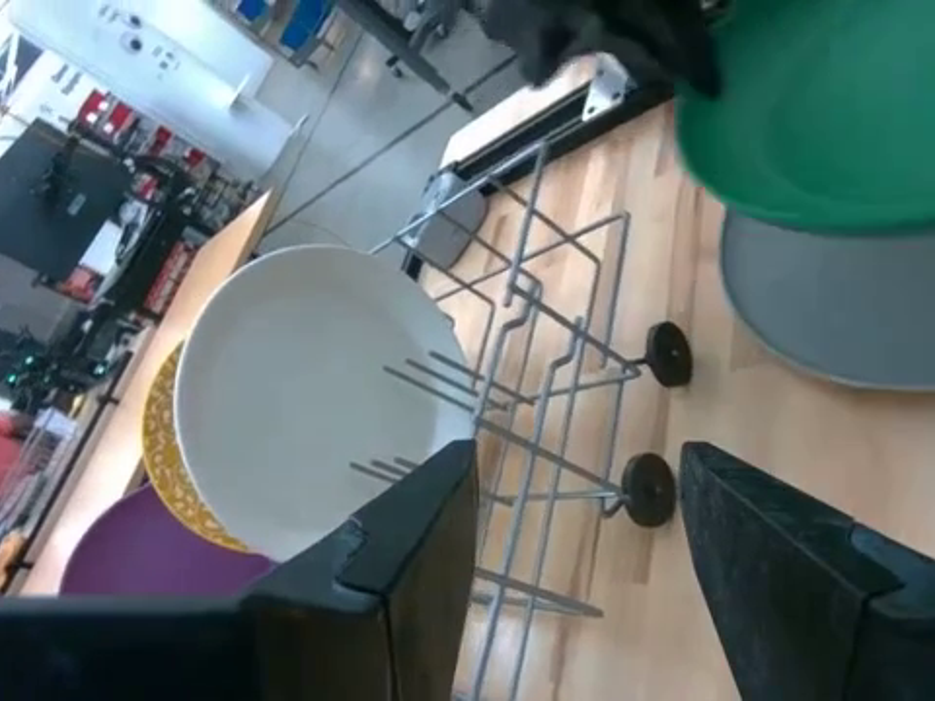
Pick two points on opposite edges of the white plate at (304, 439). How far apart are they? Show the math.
True span ≈ 21.6 cm
Opposite edges: (185, 469), (433, 300)
Apparent span = √((433 − 185)² + (469 − 300)²) = 300 px
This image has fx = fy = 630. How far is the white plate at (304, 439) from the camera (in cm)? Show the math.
Distance from the camera = focal length × true span / apparent span = 630 × 21.6 / 300 = 45.4 cm
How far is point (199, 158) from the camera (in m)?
5.32
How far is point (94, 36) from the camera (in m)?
4.78
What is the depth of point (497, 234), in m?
0.70
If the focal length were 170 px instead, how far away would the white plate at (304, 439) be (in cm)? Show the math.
Distance from the camera = focal length × true span / apparent span = 170 × 21.6 / 300 = 12.2 cm
